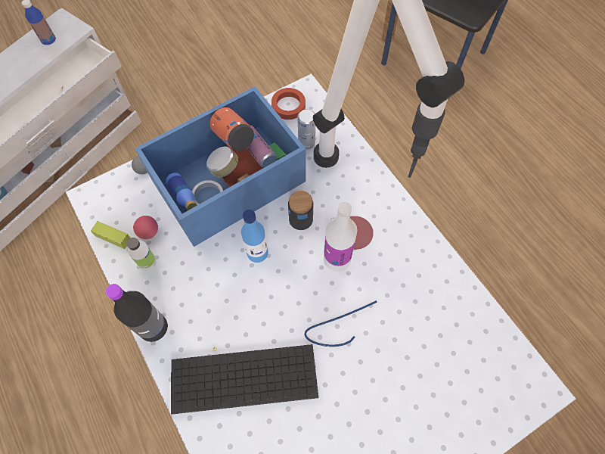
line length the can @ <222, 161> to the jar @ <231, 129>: 9 cm
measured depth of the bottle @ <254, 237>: 125 cm
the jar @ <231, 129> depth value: 132 cm
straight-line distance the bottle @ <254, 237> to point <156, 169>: 41 cm
